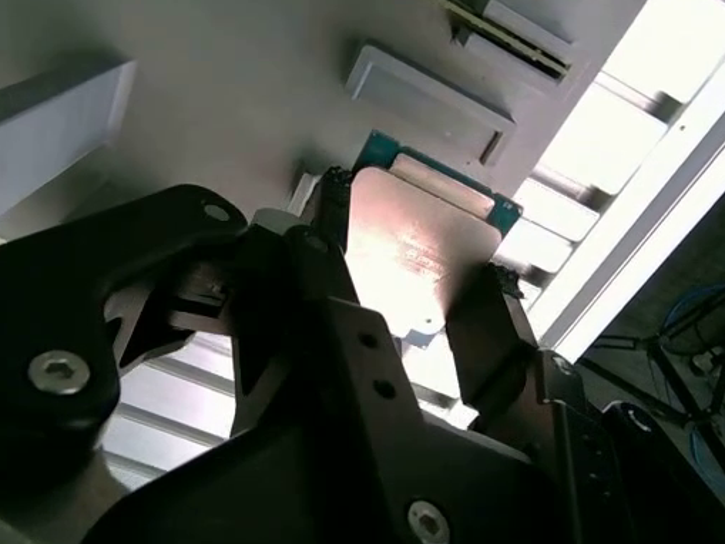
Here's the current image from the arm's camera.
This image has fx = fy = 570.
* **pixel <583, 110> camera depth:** 204 mm
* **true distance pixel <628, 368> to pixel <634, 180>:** 1156 mm
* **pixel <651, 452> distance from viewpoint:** 99 mm
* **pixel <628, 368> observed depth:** 1236 mm
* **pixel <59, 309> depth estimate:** 72 mm
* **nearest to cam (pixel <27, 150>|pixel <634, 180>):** pixel <27, 150>
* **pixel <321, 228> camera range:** 121 mm
